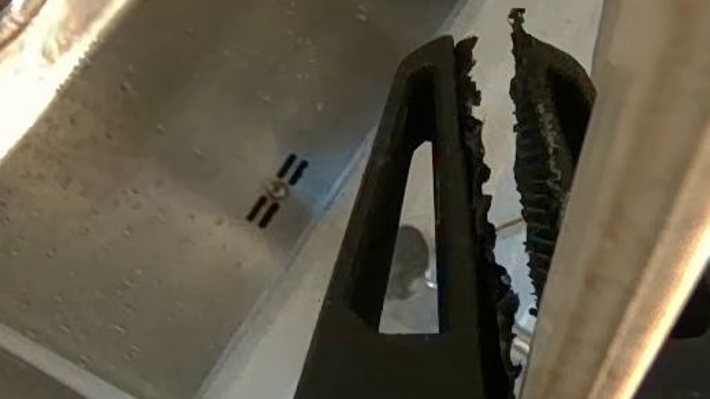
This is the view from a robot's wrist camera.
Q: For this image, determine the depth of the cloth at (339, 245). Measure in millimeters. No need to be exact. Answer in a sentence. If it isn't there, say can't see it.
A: can't see it
